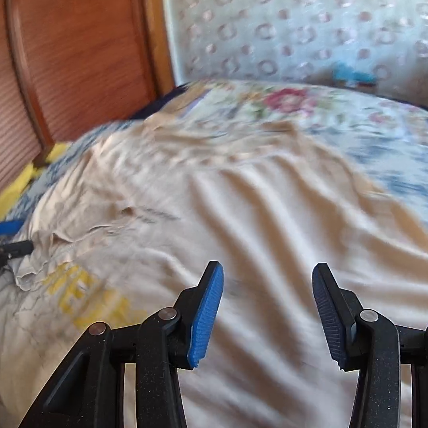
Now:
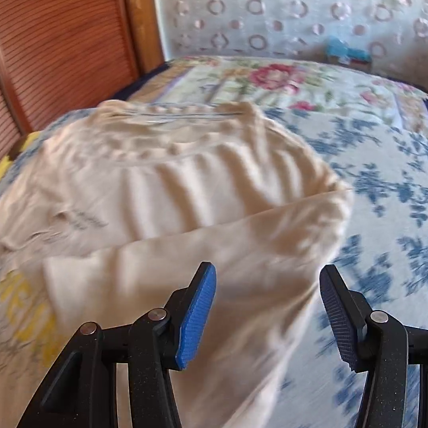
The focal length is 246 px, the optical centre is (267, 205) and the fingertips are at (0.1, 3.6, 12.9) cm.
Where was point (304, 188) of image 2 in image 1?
[352, 190]
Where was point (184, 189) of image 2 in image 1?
[253, 192]
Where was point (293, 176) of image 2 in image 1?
[342, 181]
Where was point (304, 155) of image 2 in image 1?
[347, 164]
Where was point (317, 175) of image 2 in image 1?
[360, 179]
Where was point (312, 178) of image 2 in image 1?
[357, 182]
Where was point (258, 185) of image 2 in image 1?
[316, 188]
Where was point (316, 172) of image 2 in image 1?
[359, 177]
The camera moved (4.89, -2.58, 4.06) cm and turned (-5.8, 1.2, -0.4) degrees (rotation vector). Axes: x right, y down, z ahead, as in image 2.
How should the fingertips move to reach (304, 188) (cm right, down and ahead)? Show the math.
Match in image 1: (352, 190)
Lens distortion: too large to triangulate
Estimated depth ≈ 18.1 cm
Right of the camera = (x - centre x) · depth / focal length = (304 - 267) · 18.1 / 246 = 2.7 cm
Down from the camera = (y - centre y) · depth / focal length = (188 - 205) · 18.1 / 246 = -1.3 cm
Offset = (right, down, depth) - fingertips = (2.7, -1.3, 18.1) - (0.1, 3.6, 12.9) = (2.6, -4.9, 5.2) cm
Between the fingers? no
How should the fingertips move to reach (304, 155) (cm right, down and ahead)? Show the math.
Match in image 1: (347, 164)
Lens distortion: too large to triangulate
Estimated depth ≈ 20.5 cm
Right of the camera = (x - centre x) · depth / focal length = (304 - 267) · 20.5 / 246 = 3.1 cm
Down from the camera = (y - centre y) · depth / focal length = (155 - 205) · 20.5 / 246 = -4.2 cm
Offset = (right, down, depth) - fingertips = (3.1, -4.2, 20.5) - (0.1, 3.6, 12.9) = (3.0, -7.8, 7.6) cm
Between the fingers? no
